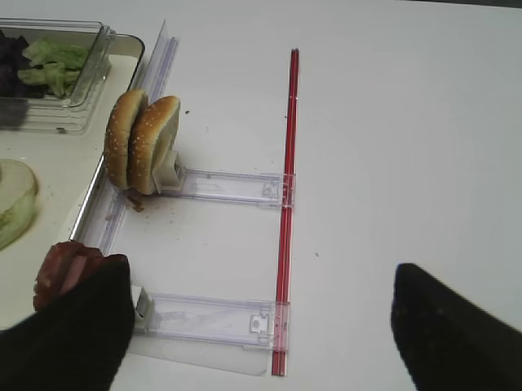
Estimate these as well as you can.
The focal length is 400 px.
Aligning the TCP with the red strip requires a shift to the right.
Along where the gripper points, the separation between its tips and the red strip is 20.3 centimeters.
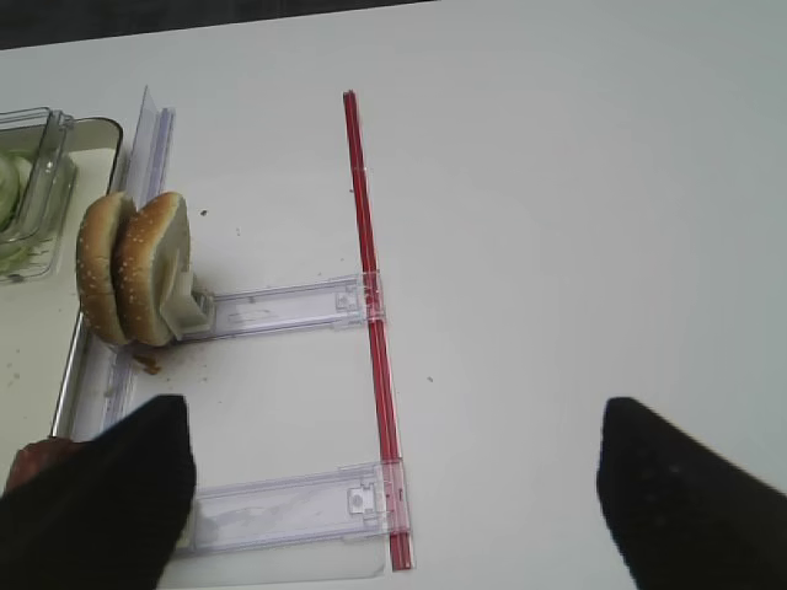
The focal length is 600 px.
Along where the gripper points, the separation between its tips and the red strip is 22.9 centimeters.
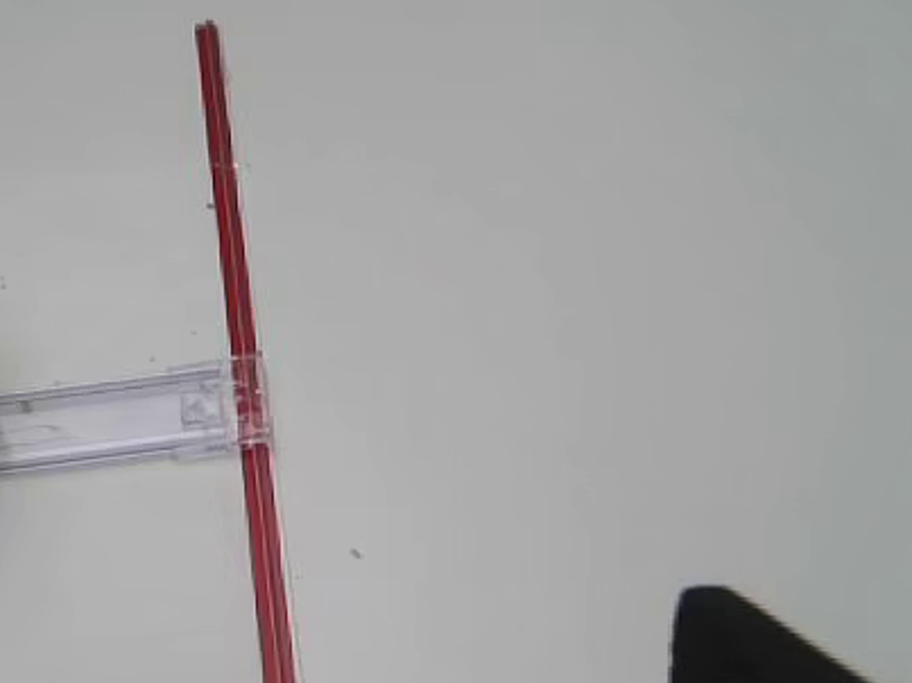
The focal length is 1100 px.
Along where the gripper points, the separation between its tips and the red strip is 20.1 centimeters.
